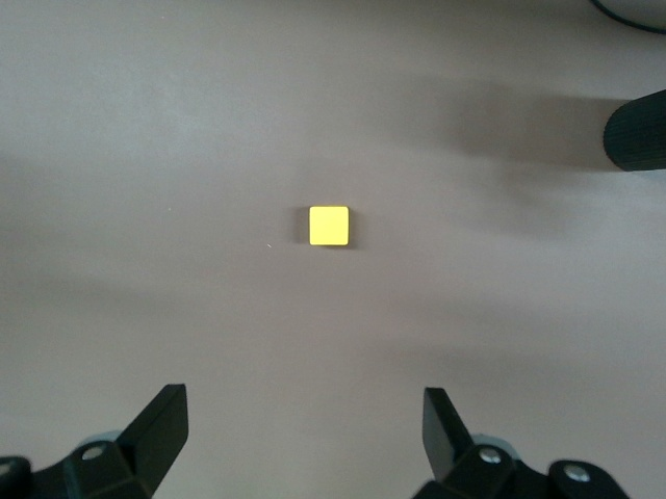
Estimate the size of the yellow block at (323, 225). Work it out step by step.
Real size: about 4.9 cm
Edges: (309, 225), (348, 225)
Apparent size = 348 - 309 = 39 px
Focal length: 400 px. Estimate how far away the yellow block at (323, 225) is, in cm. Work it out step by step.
Distance from the camera = focal length * real size / apparent size = 400 * 4.9 / 39 = 50.3 cm
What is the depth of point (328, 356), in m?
0.595
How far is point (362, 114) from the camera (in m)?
0.547
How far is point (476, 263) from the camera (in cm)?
57.2
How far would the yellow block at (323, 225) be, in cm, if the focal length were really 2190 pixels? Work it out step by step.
Distance from the camera = focal length * real size / apparent size = 2190 * 4.9 / 39 = 275.2 cm
